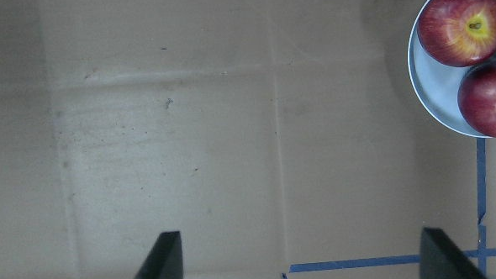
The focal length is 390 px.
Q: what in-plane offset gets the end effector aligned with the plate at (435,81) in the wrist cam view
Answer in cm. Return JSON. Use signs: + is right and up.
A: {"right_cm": 16.6, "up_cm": 5.3}
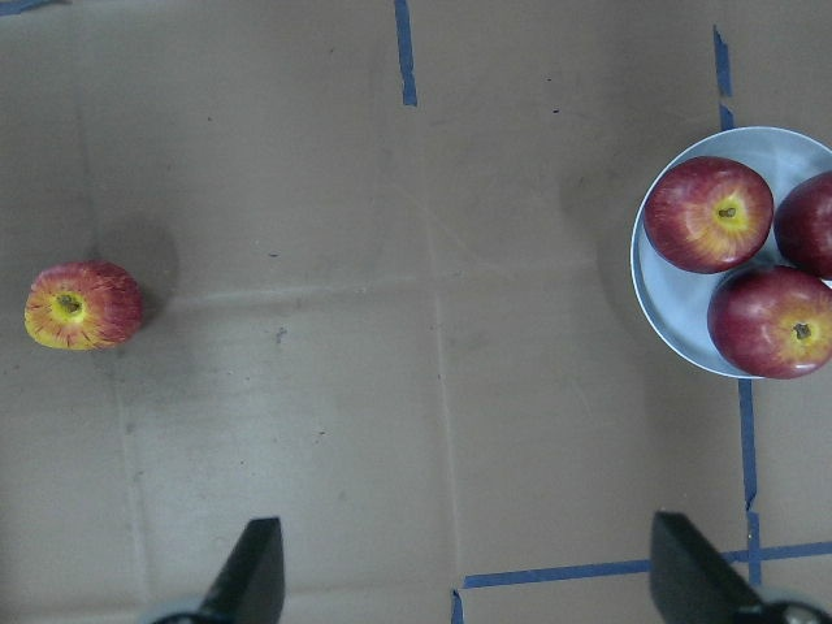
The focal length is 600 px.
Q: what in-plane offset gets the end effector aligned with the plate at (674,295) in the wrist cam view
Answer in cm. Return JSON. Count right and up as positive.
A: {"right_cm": 17.5, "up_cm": 4.4}
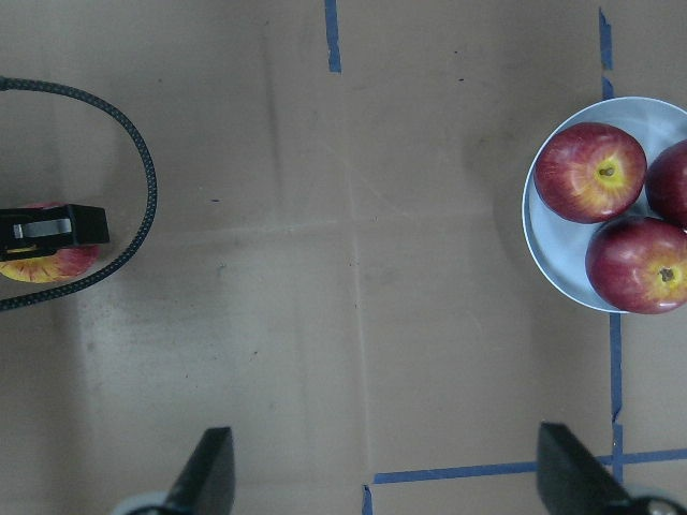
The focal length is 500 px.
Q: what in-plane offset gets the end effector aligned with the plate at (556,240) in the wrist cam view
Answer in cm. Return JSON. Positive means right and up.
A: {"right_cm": 16.8, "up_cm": 4.8}
